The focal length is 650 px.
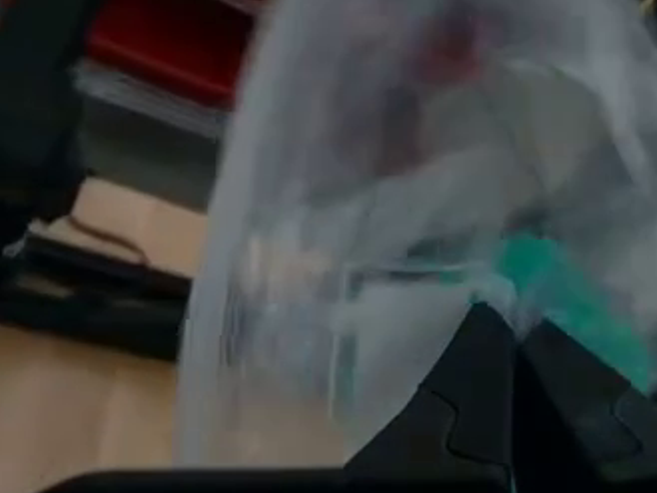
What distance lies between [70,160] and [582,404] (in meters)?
0.390

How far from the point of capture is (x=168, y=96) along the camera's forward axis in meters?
1.792

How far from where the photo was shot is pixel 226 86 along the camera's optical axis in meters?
1.730

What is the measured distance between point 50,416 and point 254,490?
444 mm

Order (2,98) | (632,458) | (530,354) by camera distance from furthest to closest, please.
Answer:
(2,98) > (530,354) > (632,458)

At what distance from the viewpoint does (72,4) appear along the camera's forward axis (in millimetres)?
389

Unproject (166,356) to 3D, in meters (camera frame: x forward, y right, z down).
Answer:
(0.505, -0.115, 0.080)

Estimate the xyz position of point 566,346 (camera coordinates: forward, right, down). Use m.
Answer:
(0.082, 0.031, 0.013)

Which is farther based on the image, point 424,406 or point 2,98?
point 2,98

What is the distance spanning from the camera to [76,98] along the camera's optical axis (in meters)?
0.406

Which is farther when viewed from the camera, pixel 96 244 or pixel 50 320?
pixel 96 244

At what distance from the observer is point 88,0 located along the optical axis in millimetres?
392

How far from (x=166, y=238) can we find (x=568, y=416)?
1.848 ft

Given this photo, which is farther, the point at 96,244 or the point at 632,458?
the point at 96,244

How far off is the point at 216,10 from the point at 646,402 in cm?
192.5

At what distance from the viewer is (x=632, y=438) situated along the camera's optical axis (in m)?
0.059

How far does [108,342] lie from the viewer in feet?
1.606

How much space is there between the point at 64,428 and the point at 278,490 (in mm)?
440

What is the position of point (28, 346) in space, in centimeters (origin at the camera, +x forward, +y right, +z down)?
(46.7, -19.3, 6.5)

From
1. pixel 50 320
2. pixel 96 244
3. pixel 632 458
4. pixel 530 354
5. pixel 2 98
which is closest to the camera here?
pixel 632 458

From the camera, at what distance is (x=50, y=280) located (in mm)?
497

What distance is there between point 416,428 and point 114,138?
194.7 cm

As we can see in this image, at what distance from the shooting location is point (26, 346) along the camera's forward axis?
1.530 feet
